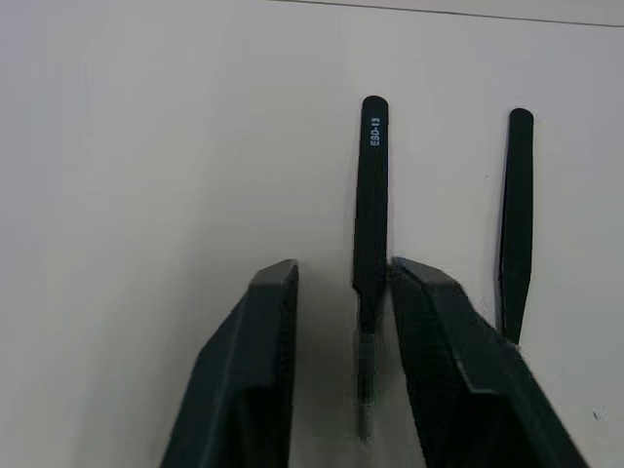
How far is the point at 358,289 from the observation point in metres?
0.101

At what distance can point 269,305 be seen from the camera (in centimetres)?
6.9

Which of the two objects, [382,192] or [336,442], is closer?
[336,442]

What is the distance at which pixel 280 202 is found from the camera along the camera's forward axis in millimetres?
116

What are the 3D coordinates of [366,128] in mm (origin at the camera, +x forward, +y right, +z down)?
(123, 17, -33)

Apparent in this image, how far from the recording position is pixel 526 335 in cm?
10.1

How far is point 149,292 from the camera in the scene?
10.4cm

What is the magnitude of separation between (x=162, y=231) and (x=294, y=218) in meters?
0.039

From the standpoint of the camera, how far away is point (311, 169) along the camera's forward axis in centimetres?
12.0

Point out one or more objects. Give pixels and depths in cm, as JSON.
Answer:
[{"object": "tweezers", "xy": [370, 210], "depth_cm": 11.0}]

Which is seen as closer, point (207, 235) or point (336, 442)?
point (336, 442)

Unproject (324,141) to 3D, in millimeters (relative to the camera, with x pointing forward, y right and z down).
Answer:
(124, 4, -29)

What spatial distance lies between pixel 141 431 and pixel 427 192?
99mm

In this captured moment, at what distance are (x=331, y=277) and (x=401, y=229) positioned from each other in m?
0.025

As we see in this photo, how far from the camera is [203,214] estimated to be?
0.115 meters

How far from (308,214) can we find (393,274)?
0.032 metres

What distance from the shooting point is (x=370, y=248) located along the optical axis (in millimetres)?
105
